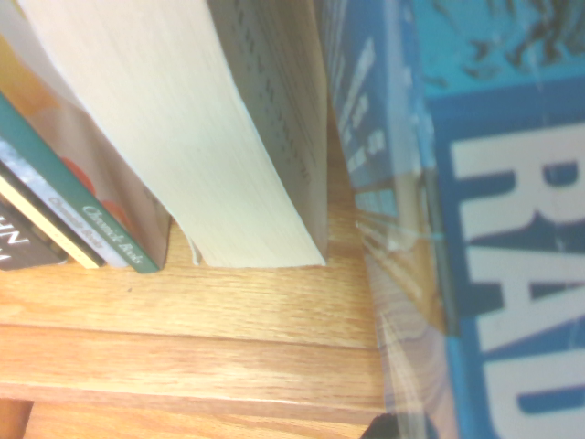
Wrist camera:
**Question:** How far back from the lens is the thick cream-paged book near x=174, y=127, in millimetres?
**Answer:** 134 millimetres

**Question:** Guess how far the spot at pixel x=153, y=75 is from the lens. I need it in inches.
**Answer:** 4.8 inches

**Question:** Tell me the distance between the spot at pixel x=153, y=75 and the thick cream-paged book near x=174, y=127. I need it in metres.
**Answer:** 0.016 metres

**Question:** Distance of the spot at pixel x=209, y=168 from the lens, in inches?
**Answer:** 5.8 inches

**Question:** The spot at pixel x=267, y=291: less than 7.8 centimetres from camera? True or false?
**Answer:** False

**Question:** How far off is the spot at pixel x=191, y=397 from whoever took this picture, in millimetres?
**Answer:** 166 millimetres

